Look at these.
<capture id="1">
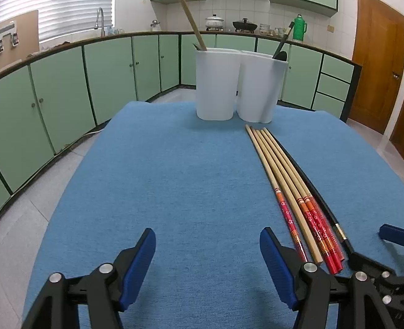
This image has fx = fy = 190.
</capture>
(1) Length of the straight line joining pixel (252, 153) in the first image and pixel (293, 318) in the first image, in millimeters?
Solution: 202mm
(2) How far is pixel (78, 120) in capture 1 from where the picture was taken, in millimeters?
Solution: 1163mm
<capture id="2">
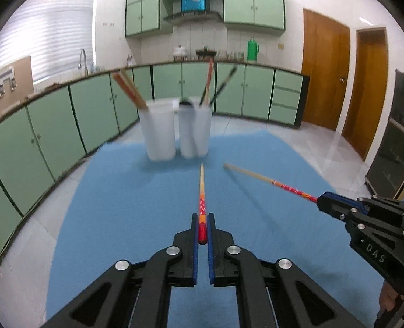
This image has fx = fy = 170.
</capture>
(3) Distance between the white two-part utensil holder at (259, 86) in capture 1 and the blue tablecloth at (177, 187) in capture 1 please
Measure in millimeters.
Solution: 210mm
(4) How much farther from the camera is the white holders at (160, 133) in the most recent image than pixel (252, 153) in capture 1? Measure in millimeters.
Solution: 75mm
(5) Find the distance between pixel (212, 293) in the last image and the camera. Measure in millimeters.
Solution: 147mm
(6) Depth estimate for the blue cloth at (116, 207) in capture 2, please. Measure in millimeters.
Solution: 252mm
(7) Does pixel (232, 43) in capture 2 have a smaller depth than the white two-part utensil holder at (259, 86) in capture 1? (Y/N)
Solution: N
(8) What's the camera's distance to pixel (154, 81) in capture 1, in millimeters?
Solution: 1847mm
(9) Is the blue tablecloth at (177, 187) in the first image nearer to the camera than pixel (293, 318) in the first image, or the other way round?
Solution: pixel (293, 318) in the first image
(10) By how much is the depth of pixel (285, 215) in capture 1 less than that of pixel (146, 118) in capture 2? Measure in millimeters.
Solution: 136mm
